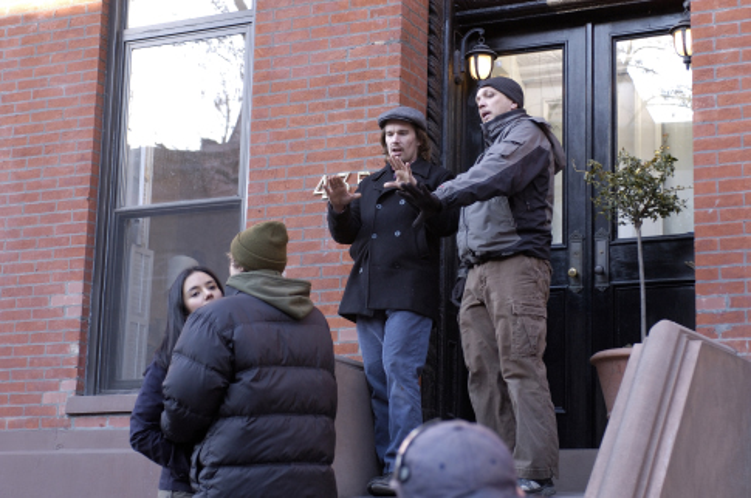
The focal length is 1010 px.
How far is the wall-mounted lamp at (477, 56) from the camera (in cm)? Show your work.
Endpoints: (476, 28), (476, 81)
Actual span ≈ 33.5 cm
Span in the image = 81 − 28 = 53 px
Depth = focal length × actual span ÷ span in the image = 1010 × 33.5 ÷ 53 = 638.4 cm
